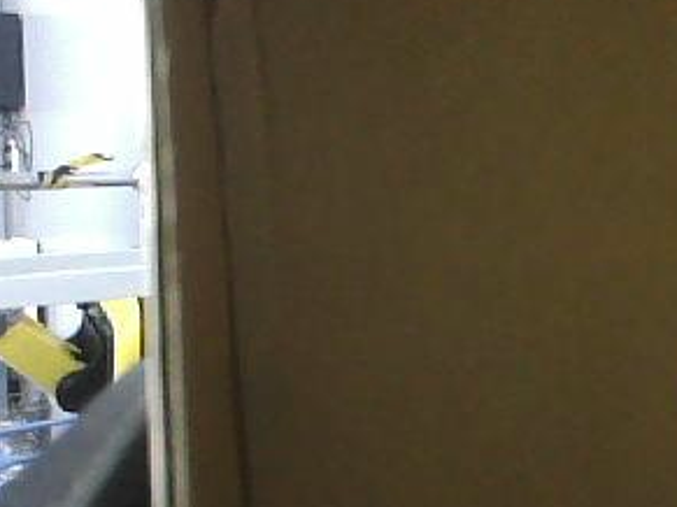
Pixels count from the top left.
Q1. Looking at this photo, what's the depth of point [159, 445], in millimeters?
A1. Around 98 millimeters.

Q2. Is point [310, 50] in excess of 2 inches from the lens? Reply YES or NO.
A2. YES

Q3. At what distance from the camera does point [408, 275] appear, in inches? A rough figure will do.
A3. Its depth is about 6 inches.

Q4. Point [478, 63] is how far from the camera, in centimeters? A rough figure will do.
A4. About 15 centimeters from the camera.

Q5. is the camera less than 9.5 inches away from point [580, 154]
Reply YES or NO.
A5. YES

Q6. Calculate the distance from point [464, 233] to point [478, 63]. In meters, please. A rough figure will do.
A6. Looks like 0.02 meters.

